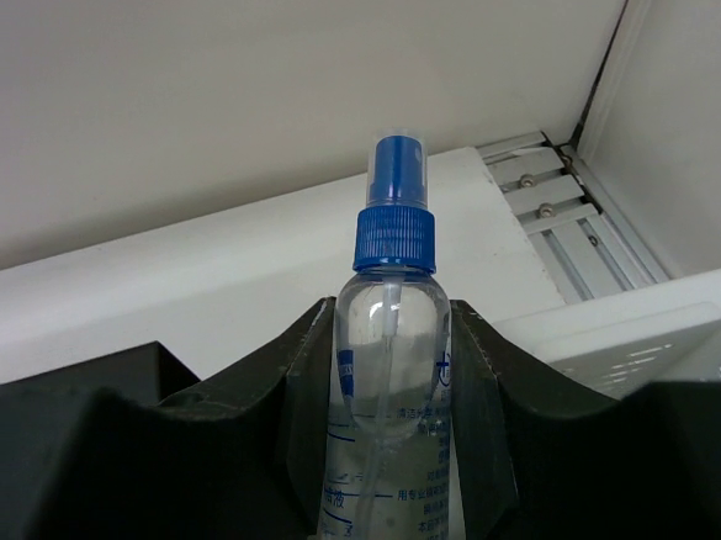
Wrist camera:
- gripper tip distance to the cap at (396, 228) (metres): 0.034
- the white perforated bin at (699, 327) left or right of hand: right
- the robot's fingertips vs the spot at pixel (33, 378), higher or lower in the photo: higher
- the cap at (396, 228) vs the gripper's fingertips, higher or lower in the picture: higher
